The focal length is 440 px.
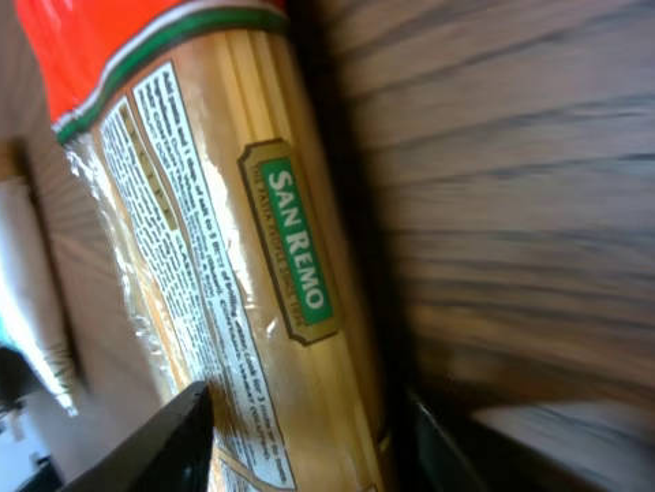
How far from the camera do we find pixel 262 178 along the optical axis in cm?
7.1

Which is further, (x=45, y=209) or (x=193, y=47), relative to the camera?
(x=45, y=209)

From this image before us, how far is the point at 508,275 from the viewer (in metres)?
0.071

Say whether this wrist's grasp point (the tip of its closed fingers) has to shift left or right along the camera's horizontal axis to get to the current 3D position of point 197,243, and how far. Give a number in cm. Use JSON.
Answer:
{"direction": "left", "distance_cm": 1.9}

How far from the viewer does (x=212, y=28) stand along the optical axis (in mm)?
68

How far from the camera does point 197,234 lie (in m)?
0.078

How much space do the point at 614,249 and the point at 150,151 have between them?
7.6 centimetres

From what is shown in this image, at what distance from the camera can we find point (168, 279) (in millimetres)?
91

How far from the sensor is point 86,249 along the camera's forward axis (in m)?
0.230

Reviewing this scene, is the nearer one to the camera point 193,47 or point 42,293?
point 193,47

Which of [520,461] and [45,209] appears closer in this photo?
[520,461]

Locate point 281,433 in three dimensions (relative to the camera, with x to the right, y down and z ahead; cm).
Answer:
(-0.8, 3.4, 8.0)

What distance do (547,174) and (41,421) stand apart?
28.87 inches

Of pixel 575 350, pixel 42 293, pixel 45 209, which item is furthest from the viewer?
pixel 42 293

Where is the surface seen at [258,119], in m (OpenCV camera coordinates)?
(-0.011, -0.020, 0.071)

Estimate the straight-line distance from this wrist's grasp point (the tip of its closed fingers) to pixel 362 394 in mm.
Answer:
21

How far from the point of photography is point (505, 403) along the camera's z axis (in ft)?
0.253

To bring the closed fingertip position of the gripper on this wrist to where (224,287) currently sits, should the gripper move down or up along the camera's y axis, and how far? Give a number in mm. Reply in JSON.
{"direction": "up", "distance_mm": 27}

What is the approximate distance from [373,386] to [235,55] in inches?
2.42

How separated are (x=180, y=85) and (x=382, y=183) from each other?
0.039m

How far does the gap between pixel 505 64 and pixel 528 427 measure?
0.058 metres

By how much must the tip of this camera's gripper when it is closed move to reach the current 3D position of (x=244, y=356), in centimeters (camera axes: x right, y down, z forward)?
(-1.1, -1.5, -1.6)

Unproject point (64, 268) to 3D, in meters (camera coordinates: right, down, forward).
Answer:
(-0.169, 0.014, 0.275)

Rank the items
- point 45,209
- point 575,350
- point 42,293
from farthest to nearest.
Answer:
1. point 42,293
2. point 45,209
3. point 575,350

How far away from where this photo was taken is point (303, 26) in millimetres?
87

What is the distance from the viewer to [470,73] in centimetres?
6.7

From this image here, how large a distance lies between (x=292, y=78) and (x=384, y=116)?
1.7cm
